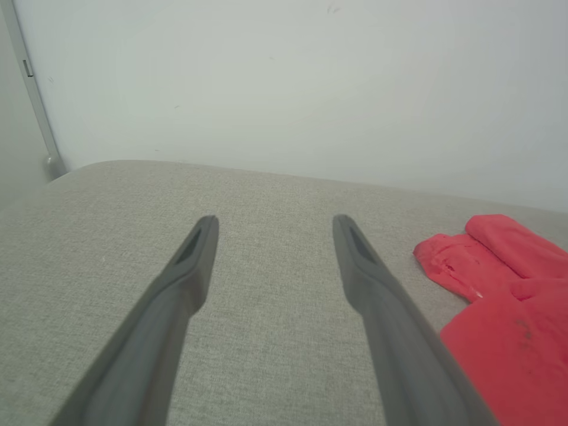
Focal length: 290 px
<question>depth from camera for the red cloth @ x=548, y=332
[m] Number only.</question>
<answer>0.194</answer>
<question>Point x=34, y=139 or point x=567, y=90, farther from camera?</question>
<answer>point x=34, y=139</answer>
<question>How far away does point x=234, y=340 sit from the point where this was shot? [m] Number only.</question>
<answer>0.222</answer>
